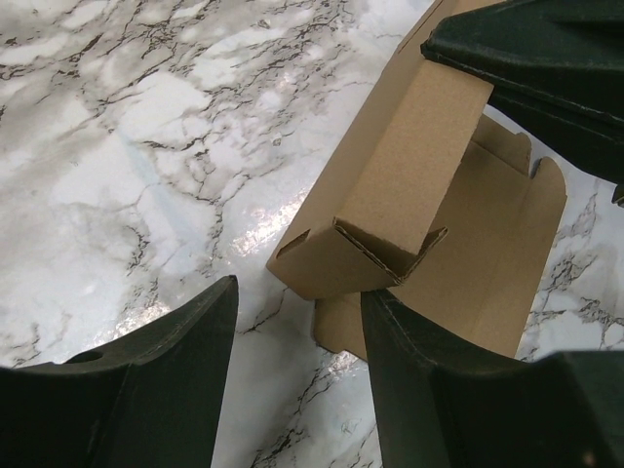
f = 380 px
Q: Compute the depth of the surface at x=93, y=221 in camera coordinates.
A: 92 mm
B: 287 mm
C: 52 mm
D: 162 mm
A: D
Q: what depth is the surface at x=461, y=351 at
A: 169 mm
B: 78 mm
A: B
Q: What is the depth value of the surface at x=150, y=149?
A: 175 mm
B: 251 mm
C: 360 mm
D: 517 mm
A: A
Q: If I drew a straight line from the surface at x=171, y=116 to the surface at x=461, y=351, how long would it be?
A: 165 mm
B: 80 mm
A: A
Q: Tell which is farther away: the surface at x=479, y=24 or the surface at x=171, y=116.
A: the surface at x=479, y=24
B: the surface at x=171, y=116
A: B
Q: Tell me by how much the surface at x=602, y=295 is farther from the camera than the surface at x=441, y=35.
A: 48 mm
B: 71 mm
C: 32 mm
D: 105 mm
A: D
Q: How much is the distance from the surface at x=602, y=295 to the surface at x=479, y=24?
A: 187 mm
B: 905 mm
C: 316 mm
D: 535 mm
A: A
